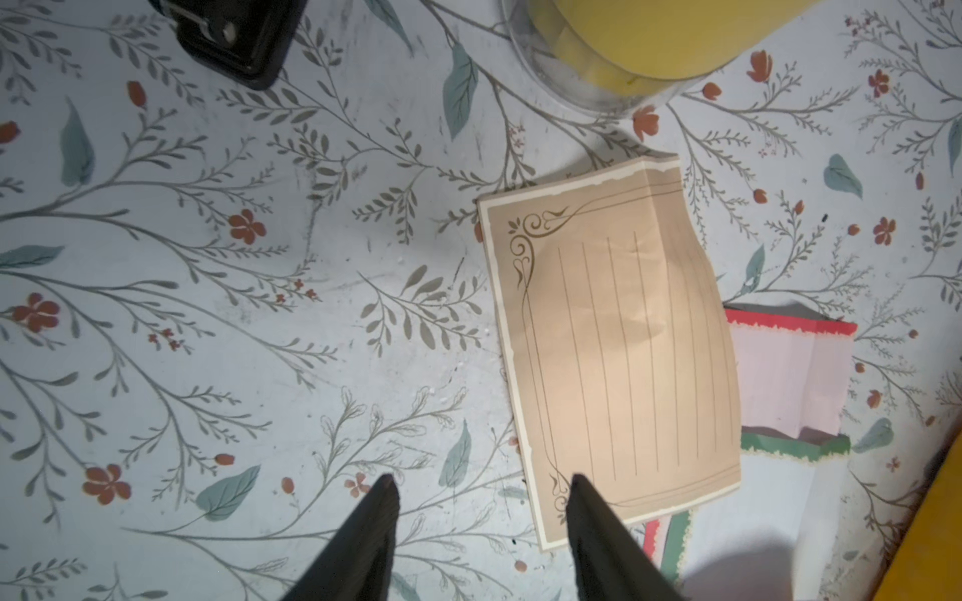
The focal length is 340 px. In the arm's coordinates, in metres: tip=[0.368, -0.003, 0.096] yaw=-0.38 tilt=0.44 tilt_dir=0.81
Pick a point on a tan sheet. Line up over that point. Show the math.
Tan sheet: at (614, 354)
Where the gripper would land: (454, 395)
Error right in the image ~ 0.082 m
Error up in the image ~ 0.019 m
Image right, in the arm's axes = (cos(yaw), sin(yaw)) = (cos(-0.38), sin(-0.38)) = (0.929, -0.371)
Image up, in the arm's axes = (-sin(yaw), cos(yaw)) = (0.371, 0.929)
Move = error right * image right + error up * image up = 0.082 * (0.929, -0.371) + 0.019 * (0.371, 0.929) = (0.083, -0.013) m
New position = tip + move = (0.368, -0.003) + (0.083, -0.013) = (0.451, -0.016) m
Length of the move = sqrt(0.083**2 + (-0.013)**2) = 0.084 m
Lined up before moving (within 0.02 m)? 0.084 >= 0.02, so no
